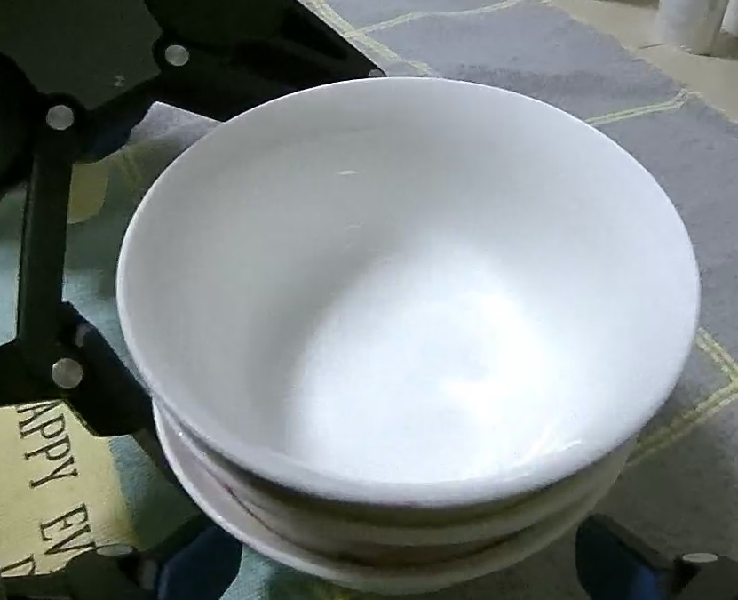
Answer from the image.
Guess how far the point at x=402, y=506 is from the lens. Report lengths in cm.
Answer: 8.8 centimeters.
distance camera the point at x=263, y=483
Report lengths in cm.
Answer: 9.5 centimeters.
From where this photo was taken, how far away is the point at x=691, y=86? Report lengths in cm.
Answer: 35.5 centimeters.
